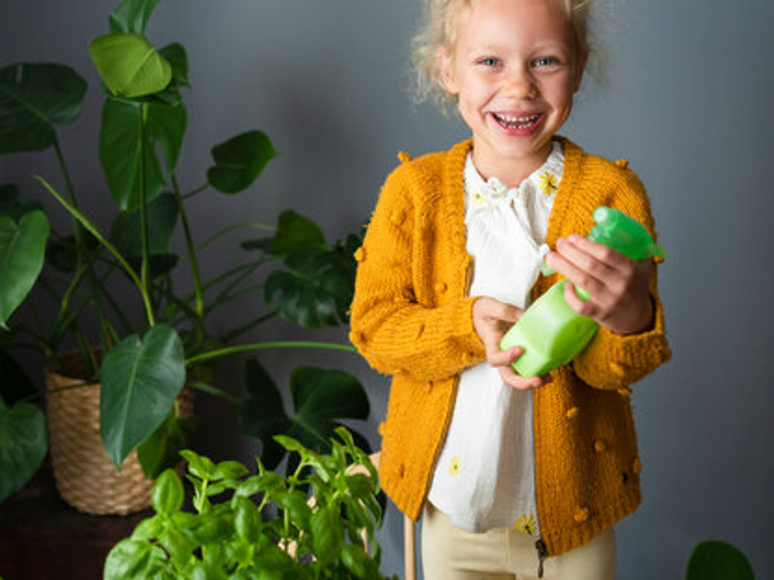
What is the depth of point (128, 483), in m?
1.569
